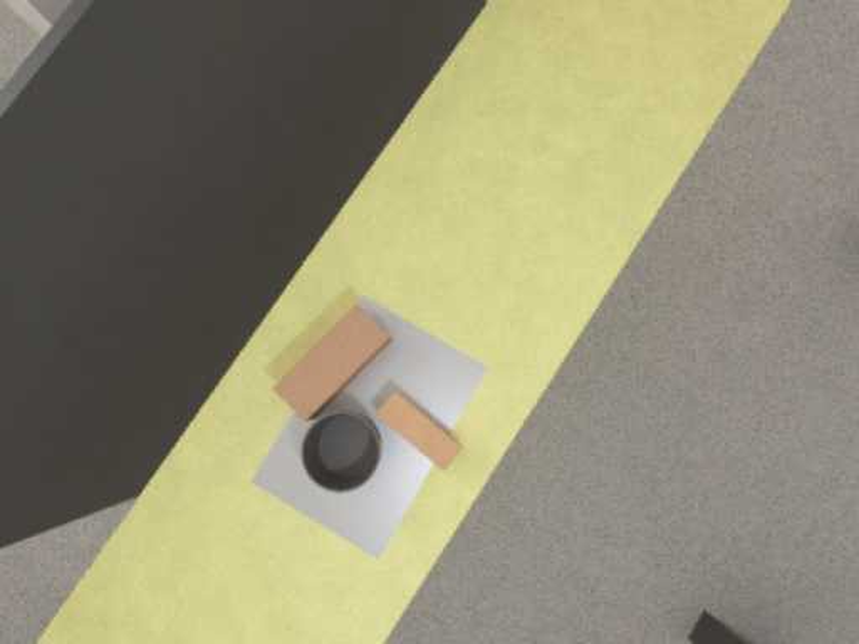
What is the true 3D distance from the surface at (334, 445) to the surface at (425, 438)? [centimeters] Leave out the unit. 17.3
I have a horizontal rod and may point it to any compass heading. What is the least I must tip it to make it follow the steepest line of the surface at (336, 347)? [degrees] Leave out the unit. 0
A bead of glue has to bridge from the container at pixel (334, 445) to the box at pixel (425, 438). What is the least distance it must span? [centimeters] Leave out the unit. 1.4
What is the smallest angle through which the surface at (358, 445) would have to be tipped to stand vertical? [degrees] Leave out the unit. 90
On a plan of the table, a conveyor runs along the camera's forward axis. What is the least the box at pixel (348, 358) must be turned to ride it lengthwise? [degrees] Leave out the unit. 45
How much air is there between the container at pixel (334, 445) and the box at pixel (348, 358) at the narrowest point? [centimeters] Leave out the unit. 1.3
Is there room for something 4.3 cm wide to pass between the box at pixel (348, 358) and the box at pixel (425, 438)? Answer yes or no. Yes
